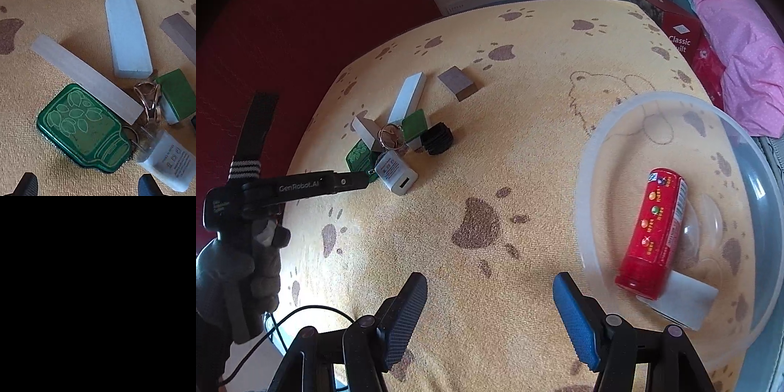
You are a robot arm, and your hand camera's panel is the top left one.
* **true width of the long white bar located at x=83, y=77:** 1.4 cm
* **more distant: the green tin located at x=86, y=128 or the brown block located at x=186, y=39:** The brown block
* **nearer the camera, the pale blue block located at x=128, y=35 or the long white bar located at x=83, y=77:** The long white bar
